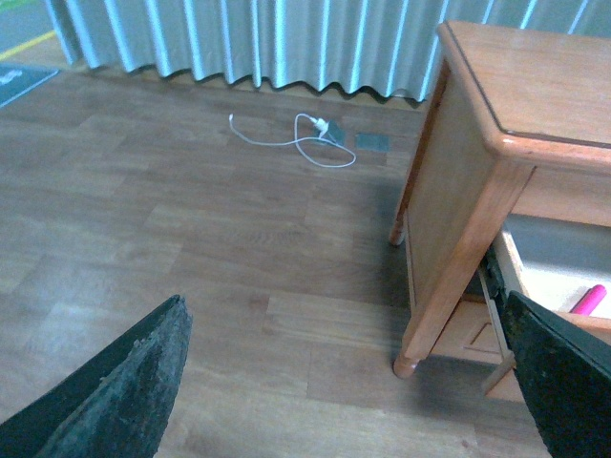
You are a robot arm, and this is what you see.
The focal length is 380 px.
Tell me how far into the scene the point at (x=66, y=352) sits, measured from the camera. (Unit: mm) The point at (x=66, y=352) sits about 727 mm away.
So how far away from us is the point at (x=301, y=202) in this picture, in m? 1.120 m from the camera.
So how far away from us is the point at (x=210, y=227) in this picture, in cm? Maybe 101.7 cm.
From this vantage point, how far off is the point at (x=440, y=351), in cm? I'd say 63.0 cm.
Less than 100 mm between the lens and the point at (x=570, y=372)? Yep.
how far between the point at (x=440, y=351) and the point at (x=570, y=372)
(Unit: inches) About 23.7 in apart.
